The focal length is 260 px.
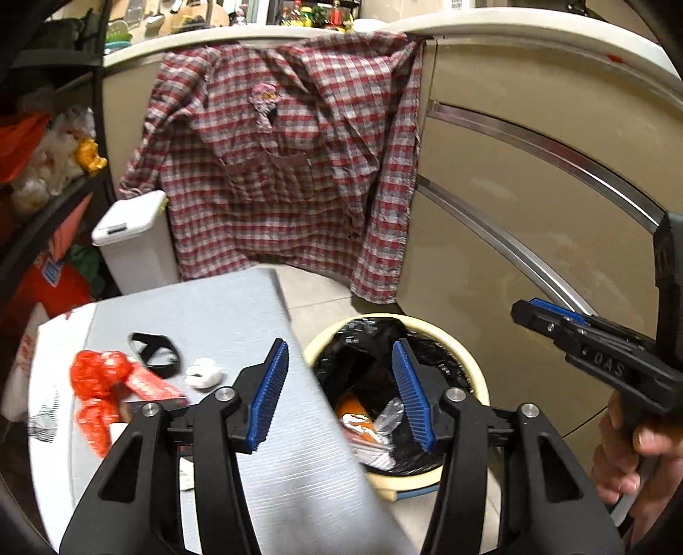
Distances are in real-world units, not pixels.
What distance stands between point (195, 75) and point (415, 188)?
67.9 cm

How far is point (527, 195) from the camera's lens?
0.310 m

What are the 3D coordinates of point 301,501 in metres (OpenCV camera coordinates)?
(-0.039, 0.215, 0.182)

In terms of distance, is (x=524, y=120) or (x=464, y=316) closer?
(x=524, y=120)

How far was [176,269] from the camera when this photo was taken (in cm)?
75.0

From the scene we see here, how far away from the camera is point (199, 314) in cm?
35.0

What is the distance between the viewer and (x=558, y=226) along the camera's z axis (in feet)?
0.887

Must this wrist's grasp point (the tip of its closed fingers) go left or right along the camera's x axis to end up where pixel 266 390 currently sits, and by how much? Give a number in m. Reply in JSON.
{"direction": "left", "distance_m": 0.026}

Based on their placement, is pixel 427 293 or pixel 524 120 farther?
pixel 427 293

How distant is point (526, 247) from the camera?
0.331 m

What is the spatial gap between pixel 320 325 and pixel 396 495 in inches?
22.95

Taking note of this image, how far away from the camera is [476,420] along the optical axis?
0.200 feet

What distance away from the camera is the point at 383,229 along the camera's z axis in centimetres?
64.1

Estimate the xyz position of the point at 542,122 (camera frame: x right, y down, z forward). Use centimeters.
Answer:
(28.9, -22.5, 24.4)

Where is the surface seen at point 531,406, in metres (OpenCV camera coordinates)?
(0.062, 0.042, 0.062)

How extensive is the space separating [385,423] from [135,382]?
0.455m

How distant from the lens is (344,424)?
0.465 meters

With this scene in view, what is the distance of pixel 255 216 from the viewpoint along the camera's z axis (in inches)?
33.42

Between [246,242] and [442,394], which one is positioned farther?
[246,242]

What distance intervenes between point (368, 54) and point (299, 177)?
0.395 meters

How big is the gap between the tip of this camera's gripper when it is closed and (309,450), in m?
0.177

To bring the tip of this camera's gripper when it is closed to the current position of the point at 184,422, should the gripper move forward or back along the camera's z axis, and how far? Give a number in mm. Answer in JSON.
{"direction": "back", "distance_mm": 67}

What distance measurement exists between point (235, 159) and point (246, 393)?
0.772m

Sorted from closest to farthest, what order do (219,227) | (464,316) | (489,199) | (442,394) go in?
(442,394), (489,199), (464,316), (219,227)

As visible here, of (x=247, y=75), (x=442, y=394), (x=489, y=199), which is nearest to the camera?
(x=442, y=394)

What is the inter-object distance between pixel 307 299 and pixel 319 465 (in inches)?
25.76

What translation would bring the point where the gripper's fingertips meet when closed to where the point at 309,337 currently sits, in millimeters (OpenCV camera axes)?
(-93, 136, 607)
